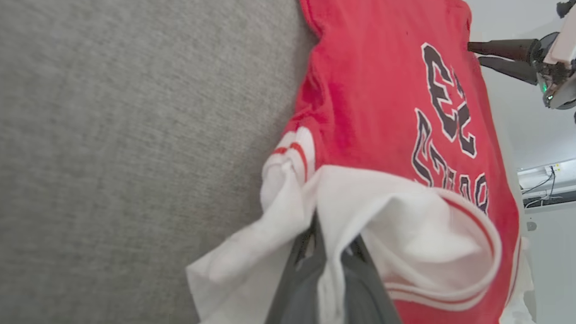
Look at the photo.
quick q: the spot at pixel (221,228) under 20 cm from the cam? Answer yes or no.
Yes.

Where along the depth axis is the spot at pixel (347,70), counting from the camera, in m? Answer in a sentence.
In this image, the depth of the spot at pixel (347,70) is roughly 0.144 m.

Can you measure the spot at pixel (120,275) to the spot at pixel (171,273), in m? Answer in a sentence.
The distance of the spot at pixel (120,275) from the spot at pixel (171,273) is about 0.013 m.

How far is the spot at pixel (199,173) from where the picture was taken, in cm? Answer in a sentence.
The estimated depth of the spot at pixel (199,173) from the camera is 10.2 cm.

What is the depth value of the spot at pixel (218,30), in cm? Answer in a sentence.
Relative to the camera, the spot at pixel (218,30) sits at a depth of 11.2 cm.

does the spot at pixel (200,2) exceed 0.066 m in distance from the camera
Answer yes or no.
Yes.

